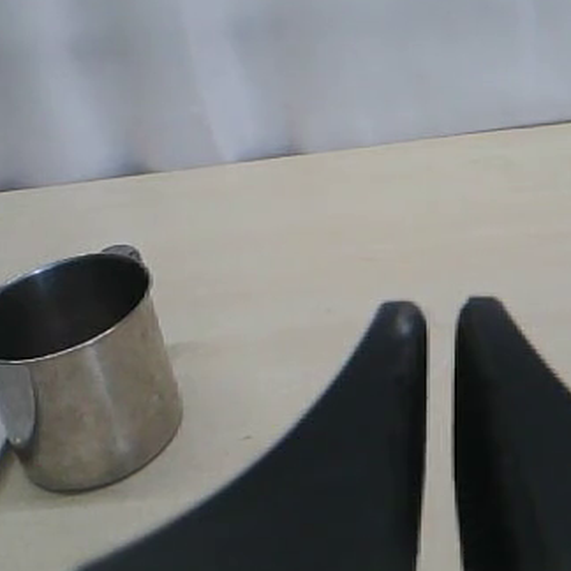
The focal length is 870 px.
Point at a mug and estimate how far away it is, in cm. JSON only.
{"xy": [62, 392], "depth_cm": 37.5}
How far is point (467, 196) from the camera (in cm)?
62.8
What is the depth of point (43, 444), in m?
0.390
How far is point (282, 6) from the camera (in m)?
0.662
